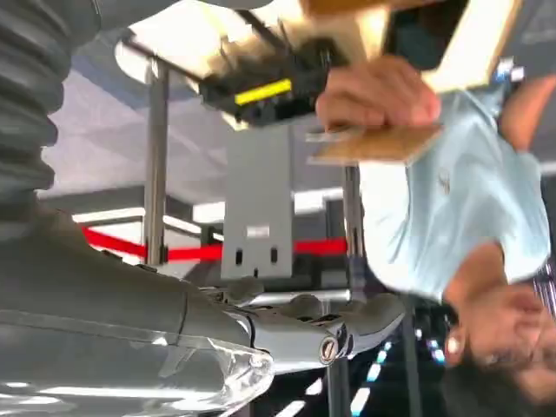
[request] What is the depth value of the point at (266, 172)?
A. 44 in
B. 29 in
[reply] A
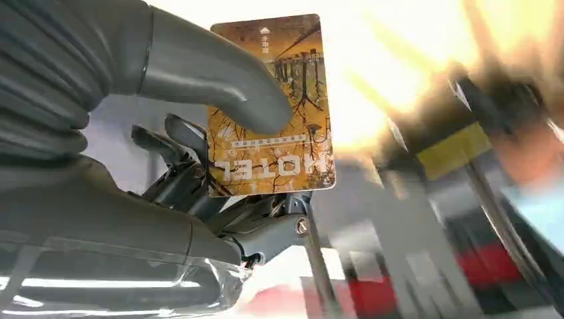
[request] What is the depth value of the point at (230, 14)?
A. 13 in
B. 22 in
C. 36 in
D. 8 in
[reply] D
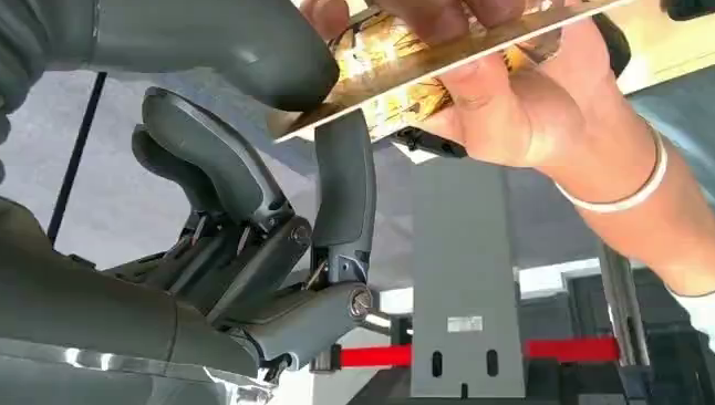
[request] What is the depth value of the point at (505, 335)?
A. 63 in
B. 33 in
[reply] B
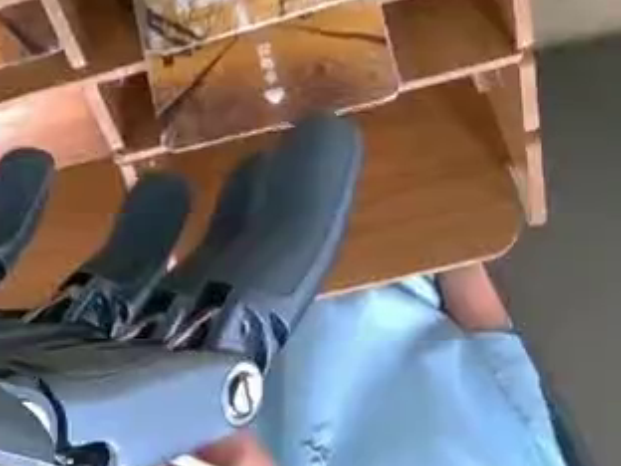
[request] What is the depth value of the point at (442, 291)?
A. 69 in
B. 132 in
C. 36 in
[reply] C
